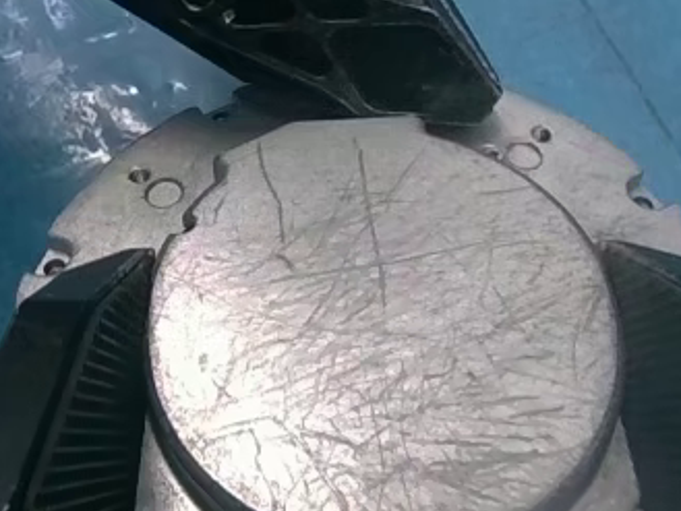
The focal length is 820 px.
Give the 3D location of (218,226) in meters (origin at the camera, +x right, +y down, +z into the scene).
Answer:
(-0.015, -0.004, 0.101)

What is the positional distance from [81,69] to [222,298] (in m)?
0.10

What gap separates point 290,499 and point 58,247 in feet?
0.16

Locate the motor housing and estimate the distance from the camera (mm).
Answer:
(543,152), 115 mm

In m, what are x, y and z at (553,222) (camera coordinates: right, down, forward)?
(0.026, -0.004, 0.101)

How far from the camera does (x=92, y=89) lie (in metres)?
0.17

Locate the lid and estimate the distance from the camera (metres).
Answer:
(381,348), 0.092 metres

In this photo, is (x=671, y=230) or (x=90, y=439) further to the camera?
(x=671, y=230)

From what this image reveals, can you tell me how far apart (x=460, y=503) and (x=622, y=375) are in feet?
0.08

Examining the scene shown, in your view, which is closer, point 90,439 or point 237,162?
point 90,439

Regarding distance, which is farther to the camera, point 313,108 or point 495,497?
point 313,108

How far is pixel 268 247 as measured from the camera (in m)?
0.10

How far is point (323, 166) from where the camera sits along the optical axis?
10.5 cm

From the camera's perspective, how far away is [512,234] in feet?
0.33

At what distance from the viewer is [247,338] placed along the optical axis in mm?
92

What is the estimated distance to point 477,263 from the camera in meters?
0.10

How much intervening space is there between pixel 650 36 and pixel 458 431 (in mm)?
139

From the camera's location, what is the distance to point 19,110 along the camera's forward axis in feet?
0.55

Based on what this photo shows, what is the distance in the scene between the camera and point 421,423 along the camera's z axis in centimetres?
8.7
